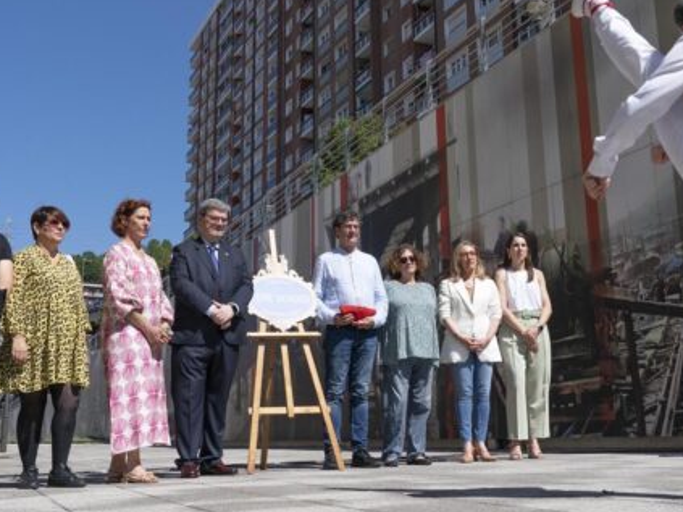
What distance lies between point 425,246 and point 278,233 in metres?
8.09

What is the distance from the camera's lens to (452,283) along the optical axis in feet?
24.0

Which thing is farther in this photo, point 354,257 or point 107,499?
point 354,257

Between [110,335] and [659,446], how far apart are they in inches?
206

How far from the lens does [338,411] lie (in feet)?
22.5

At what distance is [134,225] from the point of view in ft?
19.2

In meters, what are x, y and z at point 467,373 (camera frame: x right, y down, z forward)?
(1.04, 0.97, 7.10)

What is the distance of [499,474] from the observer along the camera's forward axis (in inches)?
203

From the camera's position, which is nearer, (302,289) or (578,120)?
(302,289)

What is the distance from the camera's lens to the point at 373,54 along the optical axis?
4748cm

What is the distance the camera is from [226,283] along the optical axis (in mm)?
6137

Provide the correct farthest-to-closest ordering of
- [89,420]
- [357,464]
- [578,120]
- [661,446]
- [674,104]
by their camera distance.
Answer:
1. [89,420]
2. [578,120]
3. [661,446]
4. [357,464]
5. [674,104]

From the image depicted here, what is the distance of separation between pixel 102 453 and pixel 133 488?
378 inches

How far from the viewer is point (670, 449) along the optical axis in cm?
761

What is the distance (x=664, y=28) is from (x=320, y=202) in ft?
33.5

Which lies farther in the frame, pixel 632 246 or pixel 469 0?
pixel 469 0

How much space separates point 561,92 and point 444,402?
4518mm

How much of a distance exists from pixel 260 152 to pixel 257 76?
258 inches

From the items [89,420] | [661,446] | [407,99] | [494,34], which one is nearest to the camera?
[661,446]

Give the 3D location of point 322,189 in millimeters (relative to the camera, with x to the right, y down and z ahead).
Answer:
(-413, -1406, 17976)

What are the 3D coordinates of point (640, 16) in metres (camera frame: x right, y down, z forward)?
(3.08, -2.47, 8.76)

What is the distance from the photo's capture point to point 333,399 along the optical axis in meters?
6.73

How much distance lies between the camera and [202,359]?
5903 millimetres
